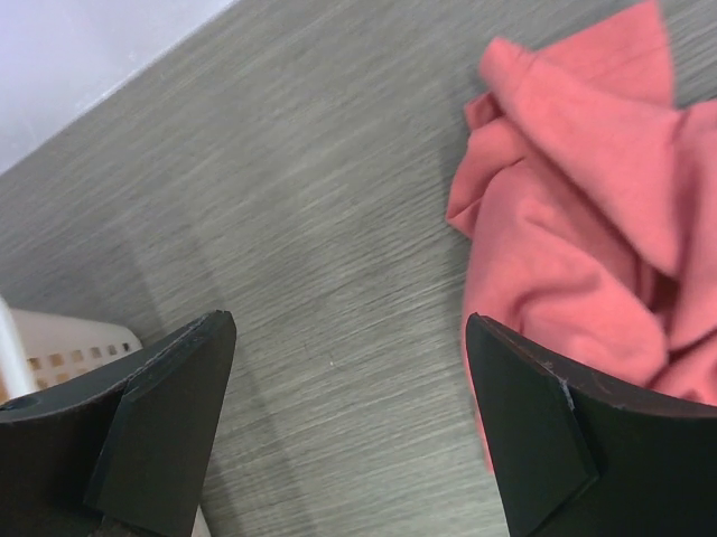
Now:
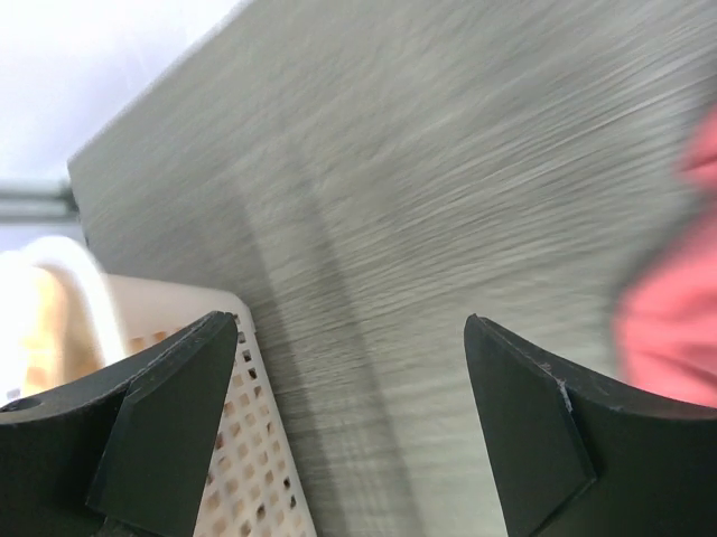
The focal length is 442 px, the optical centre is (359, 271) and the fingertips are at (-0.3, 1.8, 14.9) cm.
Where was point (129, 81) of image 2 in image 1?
[15, 147]
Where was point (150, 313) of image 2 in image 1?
[48, 339]
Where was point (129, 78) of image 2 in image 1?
[16, 145]
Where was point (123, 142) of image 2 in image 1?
[7, 201]
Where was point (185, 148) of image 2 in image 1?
[74, 203]
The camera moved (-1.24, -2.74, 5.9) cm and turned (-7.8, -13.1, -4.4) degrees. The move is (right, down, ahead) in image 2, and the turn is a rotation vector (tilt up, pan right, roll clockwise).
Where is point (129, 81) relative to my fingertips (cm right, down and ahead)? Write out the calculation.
In image 1: (15, 147)
Lens distortion: small, but the point shifts too little to triangulate reliably
Depth by eye: about 28.2 cm
Right of the camera: about -14.9 cm
Down from the camera: about -12.3 cm
Offset = (right, down, depth) - fingertips = (-14.9, -12.3, 28.2) - (-0.3, 1.8, 14.9) = (-14.6, -14.1, 13.3) cm
Between the fingers? no
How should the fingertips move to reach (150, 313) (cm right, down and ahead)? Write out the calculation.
In image 1: (48, 339)
Lens distortion: small
With the camera's turn undone = (48, 339) rotated by (7.8, 13.1, 4.4) degrees = (180, 256)
Parallax in y = 256 - 313 = -57 px
Pixels from centre = 256 - 271 = -15 px
Depth = (focal length * move down - pixels from centre * move ahead) / parallax = (442 * (-2.74) - (-15) * 5.9) / (-57) = (-1211.08 - (-88.5)) / (-57) = -1122.58 / (-57) = 19.7 cm
Right of the camera = (x - centre x) * depth / focal length = (150 - 359) * 19.7 / 442 = -9.3 cm
Down from the camera = (y - centre y) * depth / focal length = (313 - 271) * 19.7 / 442 = 1.9 cm
Offset = (right, down, depth) - fingertips = (-9.3, 1.9, 19.7) - (-0.3, 1.8, 14.9) = (-9.0, 0.1, 4.8) cm
Between the fingers? no
